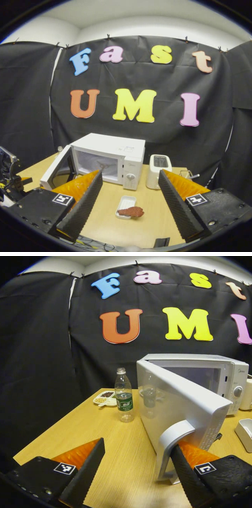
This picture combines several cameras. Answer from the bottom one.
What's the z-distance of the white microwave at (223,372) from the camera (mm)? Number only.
331
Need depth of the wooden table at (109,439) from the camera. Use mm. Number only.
354
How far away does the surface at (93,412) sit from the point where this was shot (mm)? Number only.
535
